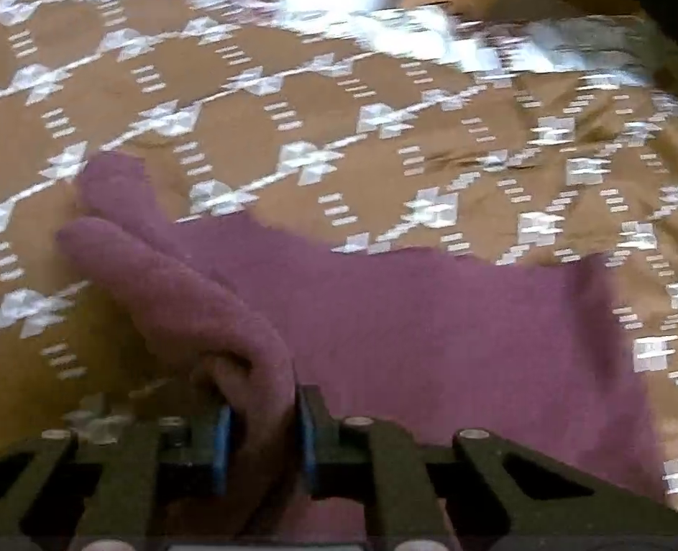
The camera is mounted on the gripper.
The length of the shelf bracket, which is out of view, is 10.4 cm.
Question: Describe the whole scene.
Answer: A dark two-jawed gripper is holding a bunched-up part of a purplish-maroon cloth. The cloth lies on a brown sheet patterned with white shapes and short dashes. A bright, shiny area is visible near the top of the view.

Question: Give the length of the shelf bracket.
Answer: 10.4 cm

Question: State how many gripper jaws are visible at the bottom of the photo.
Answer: Two jaws

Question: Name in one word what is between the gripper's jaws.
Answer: Cloth

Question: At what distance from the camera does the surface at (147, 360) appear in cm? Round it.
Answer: 27 centimetres

